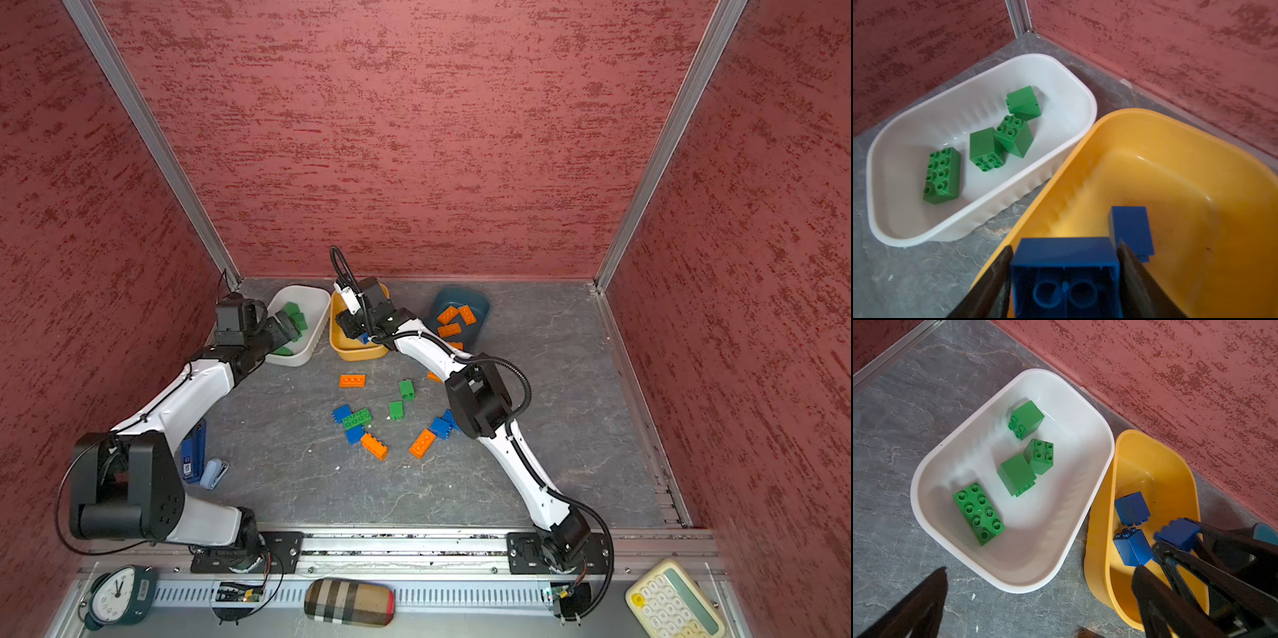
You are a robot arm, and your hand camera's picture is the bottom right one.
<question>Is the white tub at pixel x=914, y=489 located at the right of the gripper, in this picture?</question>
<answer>no</answer>
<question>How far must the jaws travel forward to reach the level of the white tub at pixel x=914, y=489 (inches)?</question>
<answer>about 3 inches</answer>
